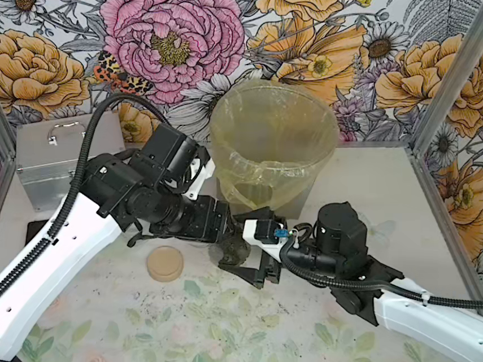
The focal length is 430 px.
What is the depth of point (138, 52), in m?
1.044
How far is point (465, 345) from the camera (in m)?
0.489
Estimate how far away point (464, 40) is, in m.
1.020
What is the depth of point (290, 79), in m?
1.105
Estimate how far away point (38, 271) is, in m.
0.441
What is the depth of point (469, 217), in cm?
105.6
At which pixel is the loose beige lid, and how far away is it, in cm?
(164, 263), 99.6 cm
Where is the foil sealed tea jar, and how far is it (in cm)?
(233, 254), 75.5 cm
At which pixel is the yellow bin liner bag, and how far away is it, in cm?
(272, 138), 102.3 cm
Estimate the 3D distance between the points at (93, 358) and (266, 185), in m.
0.485
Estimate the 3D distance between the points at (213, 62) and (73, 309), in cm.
66.2
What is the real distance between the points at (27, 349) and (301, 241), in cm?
59.1
